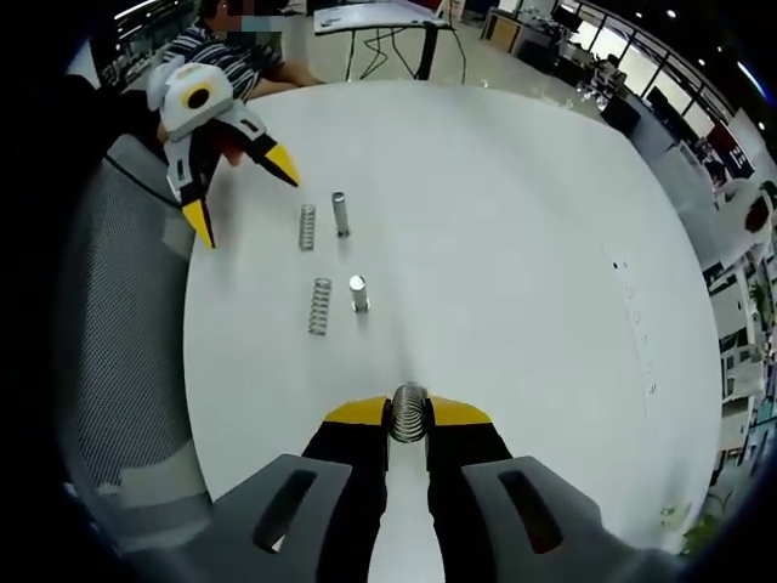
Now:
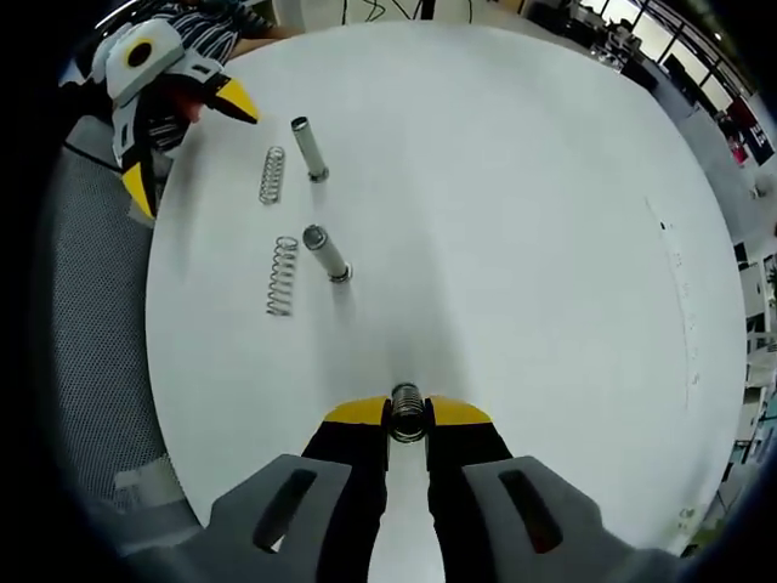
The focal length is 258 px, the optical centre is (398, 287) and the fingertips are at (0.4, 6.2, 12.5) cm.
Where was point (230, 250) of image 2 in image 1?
[273, 284]
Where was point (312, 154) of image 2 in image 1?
[342, 219]
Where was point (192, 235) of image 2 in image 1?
[234, 267]
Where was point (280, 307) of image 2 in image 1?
[318, 329]
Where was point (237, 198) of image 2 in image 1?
[276, 242]
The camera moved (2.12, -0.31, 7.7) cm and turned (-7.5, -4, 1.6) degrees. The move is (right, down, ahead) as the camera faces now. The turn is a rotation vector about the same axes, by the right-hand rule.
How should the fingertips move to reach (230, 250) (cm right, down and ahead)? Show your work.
In image 1: (273, 284)
Lens distortion: too large to triangulate
Depth by eye ≈ 16.8 cm
Right of the camera ≈ -13.1 cm
Down from the camera ≈ -2.9 cm
From the fingertips = (right, down, depth) - fingertips = (-13.1, -2.9, 16.8) - (0.4, 6.2, 12.5) = (-13.5, -9.1, 4.3) cm
Between the fingers? no
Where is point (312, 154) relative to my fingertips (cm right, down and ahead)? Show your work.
In image 1: (342, 219)
Lens distortion: too large to triangulate
Depth by eye ≈ 15.7 cm
Right of the camera ≈ -6.0 cm
Down from the camera ≈ -9.4 cm
From the fingertips = (right, down, depth) - fingertips = (-6.0, -9.4, 15.7) - (0.4, 6.2, 12.5) = (-6.4, -15.6, 3.2) cm
Between the fingers? no
